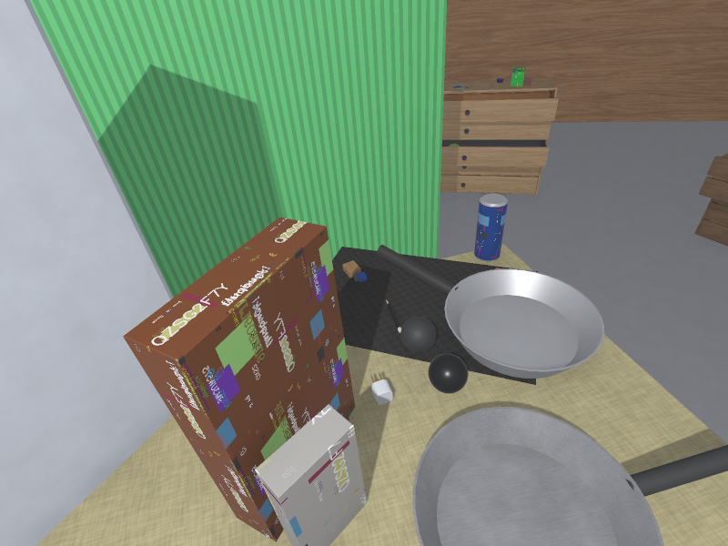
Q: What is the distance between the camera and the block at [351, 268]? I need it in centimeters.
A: 82.6 centimetres.
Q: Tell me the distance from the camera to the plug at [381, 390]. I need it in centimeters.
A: 56.3 centimetres.
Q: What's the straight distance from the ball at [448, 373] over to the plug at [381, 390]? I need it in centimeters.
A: 9.7 centimetres.
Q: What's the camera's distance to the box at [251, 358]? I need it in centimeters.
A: 33.2 centimetres.
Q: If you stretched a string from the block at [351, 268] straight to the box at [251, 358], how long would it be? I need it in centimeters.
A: 50.5 centimetres.
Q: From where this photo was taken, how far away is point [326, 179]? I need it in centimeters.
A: 105.5 centimetres.
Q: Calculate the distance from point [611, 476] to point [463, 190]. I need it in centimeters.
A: 229.8 centimetres.
